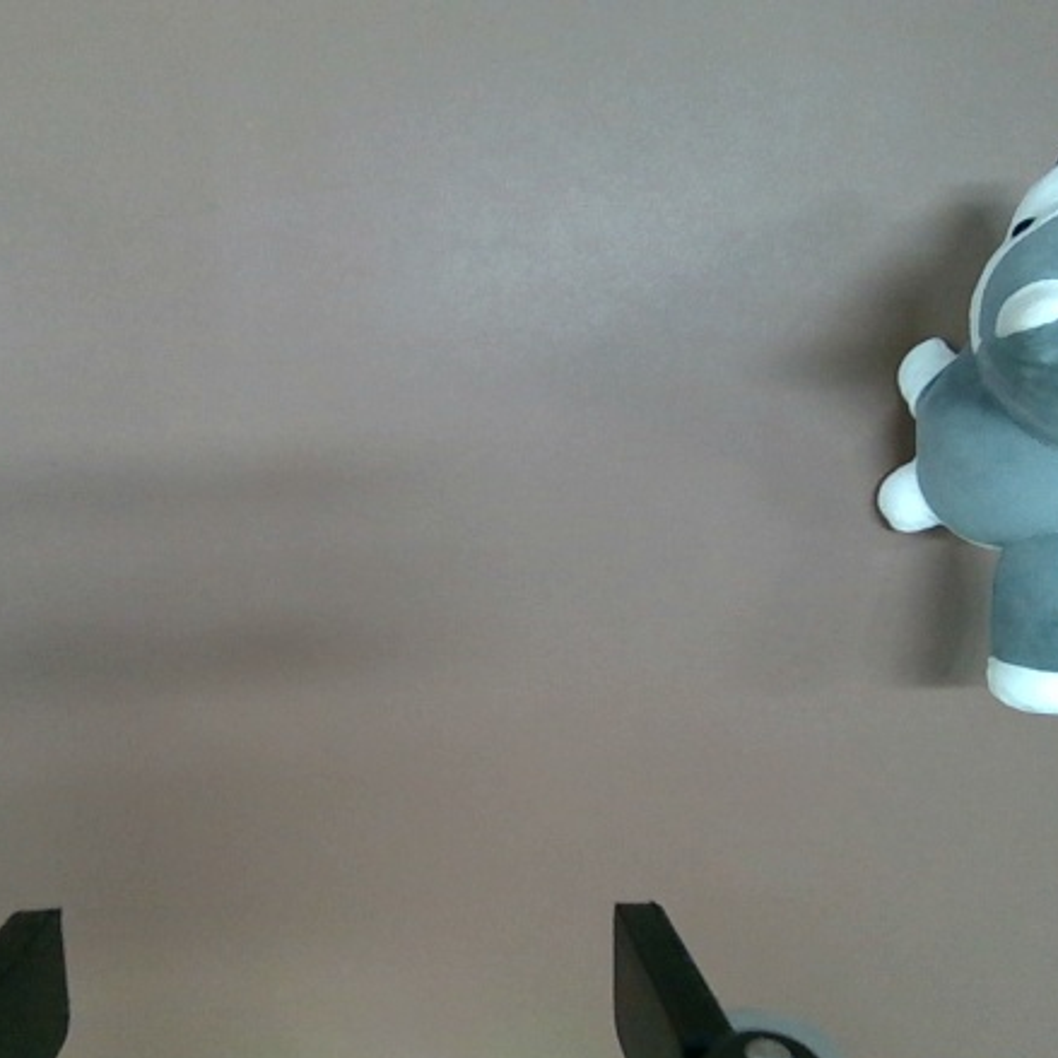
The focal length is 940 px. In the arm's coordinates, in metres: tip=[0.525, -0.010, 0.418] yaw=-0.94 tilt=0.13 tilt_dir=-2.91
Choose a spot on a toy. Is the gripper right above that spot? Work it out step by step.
Toy: at (1035, 420)
Where the gripper would land: (410, 518)
Offset right in the image ≈ 0.298 m
Offset up in the image ≈ 0.064 m
Image right, in the arm's axes = (cos(yaw), sin(yaw)) = (cos(-0.94), sin(-0.94)) = (0.590, -0.808)
Image up, in the arm's axes = (-sin(yaw), cos(yaw)) = (0.808, 0.590)
Move = offset right * image right + offset up * image up = 0.298 * (0.590, -0.808) + 0.064 * (0.808, 0.590) = (0.228, -0.203) m
New position = tip + move = (0.525, -0.010) + (0.228, -0.203) = (0.753, -0.213) m
Length of the move = sqrt(0.228^2 + (-0.203)^2) = 0.305 m
Lined up (within 0.02 m)? 0.305 >= 0.02, so no
